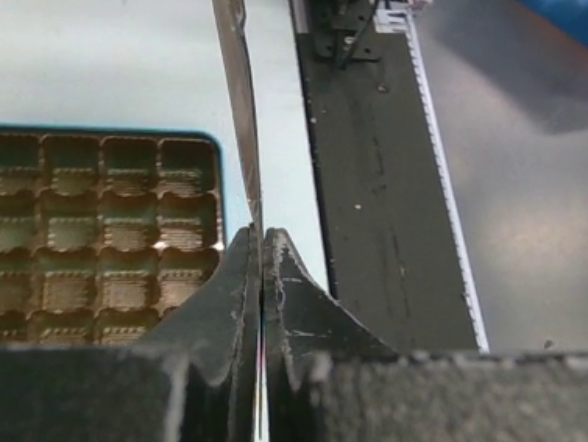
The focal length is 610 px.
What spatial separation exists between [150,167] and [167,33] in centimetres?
15.2

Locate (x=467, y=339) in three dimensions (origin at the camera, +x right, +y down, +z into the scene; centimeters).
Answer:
(14.4, 9.8, 52.1)

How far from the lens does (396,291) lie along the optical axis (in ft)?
1.71

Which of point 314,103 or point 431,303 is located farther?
point 314,103

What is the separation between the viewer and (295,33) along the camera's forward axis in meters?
0.59

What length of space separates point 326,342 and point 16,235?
418 mm

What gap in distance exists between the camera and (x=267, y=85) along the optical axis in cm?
56.4

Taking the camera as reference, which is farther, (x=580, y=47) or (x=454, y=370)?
(x=580, y=47)

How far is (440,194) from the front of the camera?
56.6cm

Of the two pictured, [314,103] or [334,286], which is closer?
[334,286]

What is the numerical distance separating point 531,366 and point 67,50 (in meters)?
0.55

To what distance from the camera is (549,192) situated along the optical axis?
60.2 cm

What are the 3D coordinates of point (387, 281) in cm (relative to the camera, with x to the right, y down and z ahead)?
(7.8, 5.0, 52.1)

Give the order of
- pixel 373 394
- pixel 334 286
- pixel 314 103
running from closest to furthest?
pixel 373 394, pixel 334 286, pixel 314 103

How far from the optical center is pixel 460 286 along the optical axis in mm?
537

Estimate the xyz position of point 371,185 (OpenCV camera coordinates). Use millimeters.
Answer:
(70, -33, 550)

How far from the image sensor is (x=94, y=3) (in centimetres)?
54.5

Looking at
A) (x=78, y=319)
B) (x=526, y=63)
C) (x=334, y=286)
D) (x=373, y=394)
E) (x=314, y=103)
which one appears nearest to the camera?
(x=373, y=394)

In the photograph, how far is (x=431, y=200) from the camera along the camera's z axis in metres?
0.56

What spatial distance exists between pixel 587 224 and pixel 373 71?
254 millimetres

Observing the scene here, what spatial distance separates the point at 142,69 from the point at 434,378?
1.772 feet

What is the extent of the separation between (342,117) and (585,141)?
0.27 meters

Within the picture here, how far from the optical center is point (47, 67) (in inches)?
20.10
